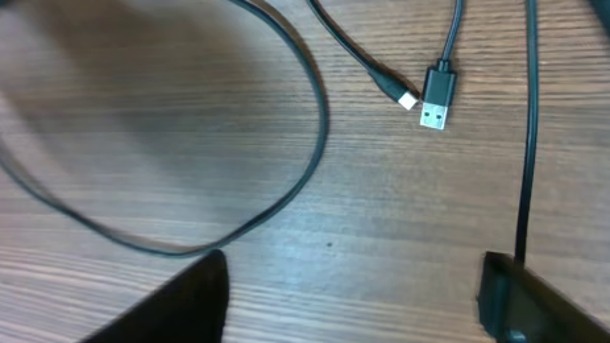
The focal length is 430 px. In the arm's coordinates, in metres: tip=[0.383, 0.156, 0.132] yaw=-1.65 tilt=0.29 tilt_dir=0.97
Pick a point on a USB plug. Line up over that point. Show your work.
USB plug: at (439, 87)
Going straight down, the gripper lands at: (426, 112)
Offset right in the image ~ 0.006 m
Offset up in the image ~ 0.014 m
Image right, in the arm's axes = (cos(yaw), sin(yaw)) = (cos(-1.65), sin(-1.65)) = (-0.079, -0.997)
Image up, in the arm's axes = (-sin(yaw), cos(yaw)) = (0.997, -0.079)
Move = offset right * image right + offset up * image up = 0.006 * (-0.079, -0.997) + 0.014 * (0.997, -0.079) = (0.013, -0.007) m
Goal = tip + move = (0.383, 0.156) + (0.013, -0.007) = (0.396, 0.149) m
Length of the move = sqrt(0.013**2 + (-0.007)**2) = 0.015 m
Lined up before moving (within 0.02 m)? 0.015 < 0.02, so yes
